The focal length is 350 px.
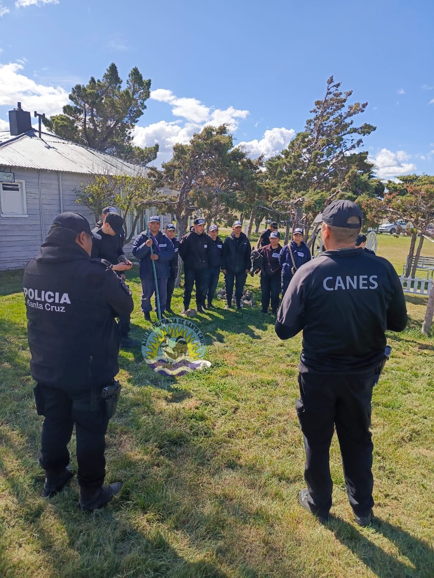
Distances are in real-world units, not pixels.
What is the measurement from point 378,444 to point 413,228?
6.21 metres

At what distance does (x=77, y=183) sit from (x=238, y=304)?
9207mm

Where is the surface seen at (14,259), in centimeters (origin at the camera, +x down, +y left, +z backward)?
(-104, 709, -1223)

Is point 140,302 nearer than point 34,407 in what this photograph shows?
No

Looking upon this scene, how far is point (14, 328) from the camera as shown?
20.2 feet

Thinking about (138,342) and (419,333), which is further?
(419,333)

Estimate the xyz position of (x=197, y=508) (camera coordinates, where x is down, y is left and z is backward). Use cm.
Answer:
(160, 14, -255)

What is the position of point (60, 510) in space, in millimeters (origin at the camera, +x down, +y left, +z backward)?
(1557, 1102, -2463)

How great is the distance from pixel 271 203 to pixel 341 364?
31.5ft

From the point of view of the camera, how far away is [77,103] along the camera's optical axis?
2498cm

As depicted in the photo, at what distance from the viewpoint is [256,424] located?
3.72 m

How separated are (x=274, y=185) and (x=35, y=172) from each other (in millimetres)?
8531

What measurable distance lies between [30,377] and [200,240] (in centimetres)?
437

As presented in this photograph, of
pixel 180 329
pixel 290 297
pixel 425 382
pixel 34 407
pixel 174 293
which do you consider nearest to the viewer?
pixel 290 297

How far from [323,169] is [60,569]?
12.8 metres

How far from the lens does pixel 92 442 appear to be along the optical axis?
2.33 m

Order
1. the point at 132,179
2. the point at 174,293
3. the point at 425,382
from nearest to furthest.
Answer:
the point at 425,382 → the point at 174,293 → the point at 132,179

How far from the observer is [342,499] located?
2.73 metres

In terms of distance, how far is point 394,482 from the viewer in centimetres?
295

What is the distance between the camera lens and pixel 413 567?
2.17 meters

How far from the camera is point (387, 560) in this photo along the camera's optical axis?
2209 millimetres

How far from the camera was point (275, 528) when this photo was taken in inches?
95.5
